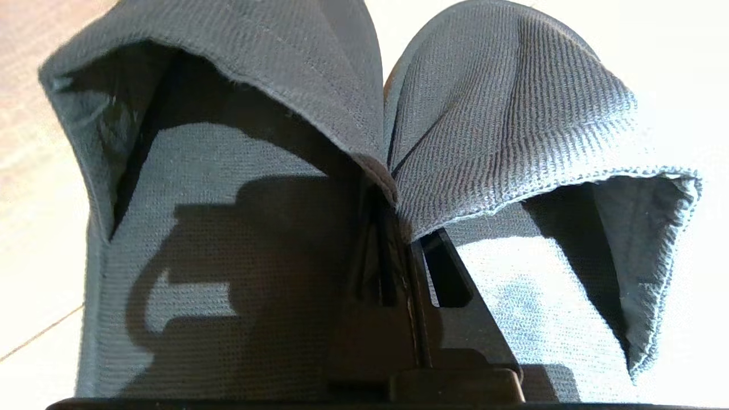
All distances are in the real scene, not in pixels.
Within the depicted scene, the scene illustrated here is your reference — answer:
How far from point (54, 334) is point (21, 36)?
130 mm

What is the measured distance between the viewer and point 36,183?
0.154 metres

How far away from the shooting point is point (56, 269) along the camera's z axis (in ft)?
0.495

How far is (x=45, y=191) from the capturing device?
154 mm

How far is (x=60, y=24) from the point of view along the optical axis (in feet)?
0.534

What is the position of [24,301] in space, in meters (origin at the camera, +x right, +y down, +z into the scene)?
(-0.140, 0.039, 0.149)

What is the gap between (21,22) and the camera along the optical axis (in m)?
0.162

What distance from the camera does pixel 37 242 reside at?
15.2 centimetres

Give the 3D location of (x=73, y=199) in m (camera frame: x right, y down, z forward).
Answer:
(-0.125, -0.002, 0.155)

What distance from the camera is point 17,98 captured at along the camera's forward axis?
15.8 cm

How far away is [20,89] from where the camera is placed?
15.8cm

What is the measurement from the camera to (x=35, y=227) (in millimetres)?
152

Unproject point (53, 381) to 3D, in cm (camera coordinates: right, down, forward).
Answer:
(-12.6, 7.1, 14.6)
